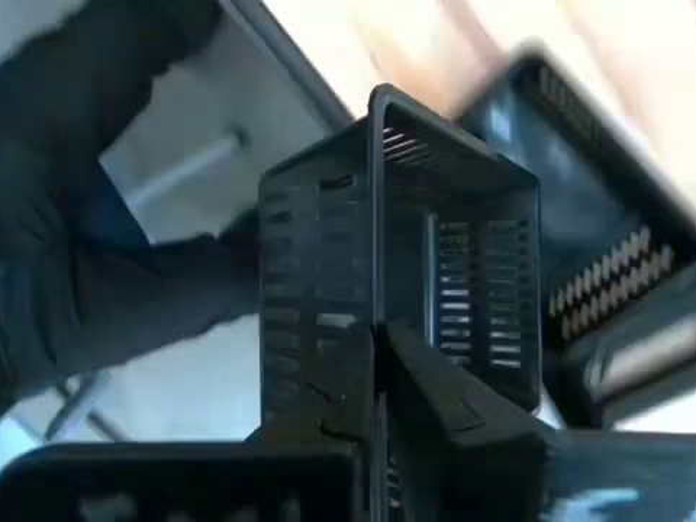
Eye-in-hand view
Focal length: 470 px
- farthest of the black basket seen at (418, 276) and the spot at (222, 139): the spot at (222, 139)
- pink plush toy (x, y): no pink plush toy in view
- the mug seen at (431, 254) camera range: not in view
